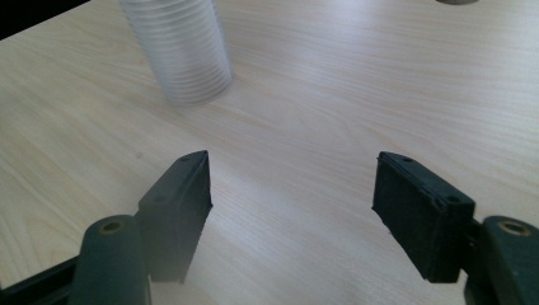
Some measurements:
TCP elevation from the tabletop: 63 mm
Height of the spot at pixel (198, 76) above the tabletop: 27 mm
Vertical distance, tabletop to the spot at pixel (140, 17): 79 mm
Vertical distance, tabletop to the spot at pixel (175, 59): 45 mm
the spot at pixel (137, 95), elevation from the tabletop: 0 mm
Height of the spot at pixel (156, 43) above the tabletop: 60 mm
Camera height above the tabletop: 152 mm
